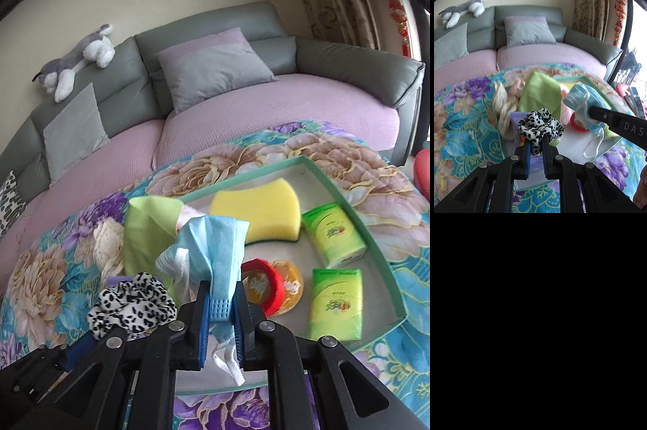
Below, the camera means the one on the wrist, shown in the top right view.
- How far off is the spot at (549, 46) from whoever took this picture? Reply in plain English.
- Roughly 646 millimeters from the viewpoint.
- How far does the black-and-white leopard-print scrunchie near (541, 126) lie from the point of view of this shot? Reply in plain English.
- Roughly 121 millimeters.
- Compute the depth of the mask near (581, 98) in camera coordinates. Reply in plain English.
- About 141 millimeters from the camera.
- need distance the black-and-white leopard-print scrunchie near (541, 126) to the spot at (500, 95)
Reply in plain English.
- Looks like 100 millimeters.
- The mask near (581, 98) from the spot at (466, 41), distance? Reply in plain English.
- Best guess: 942 millimeters.
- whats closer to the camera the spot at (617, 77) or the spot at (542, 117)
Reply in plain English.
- Should be the spot at (542, 117).
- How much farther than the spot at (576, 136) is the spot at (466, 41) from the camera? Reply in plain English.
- That's about 331 millimeters.
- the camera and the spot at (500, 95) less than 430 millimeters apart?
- Yes
